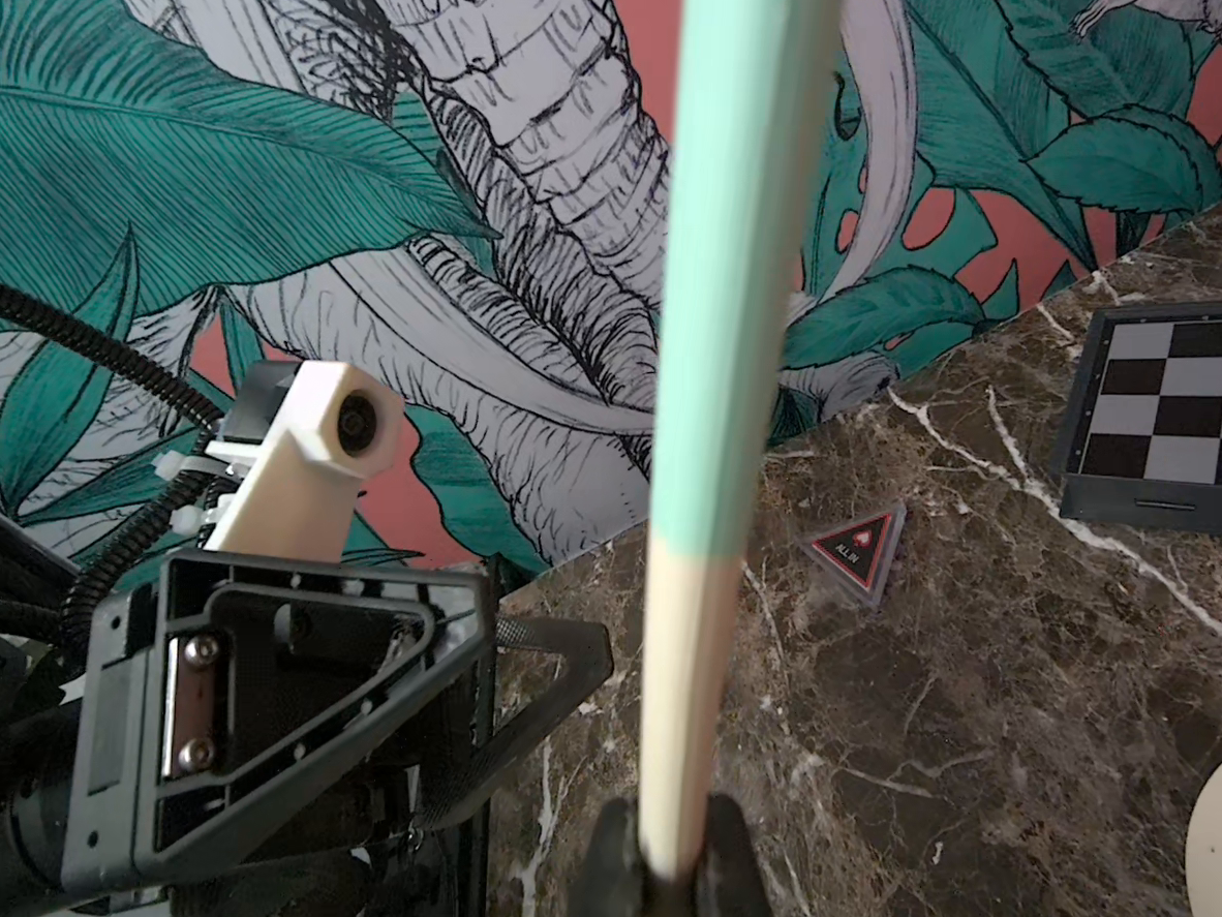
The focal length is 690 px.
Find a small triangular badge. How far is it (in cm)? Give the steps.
Location: (857, 550)
Edge pixels: (853, 521), (882, 594)
Size in the image = √((882 − 853)² + (594 − 521)²) = 79 px
Physical size ≈ 4.5 cm
Depth = focal length × physical size ÷ size in the image = 690 × 4.5 ÷ 79 = 39.3 cm
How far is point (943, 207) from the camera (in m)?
0.513
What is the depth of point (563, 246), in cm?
48.1
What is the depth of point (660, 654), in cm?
6.9
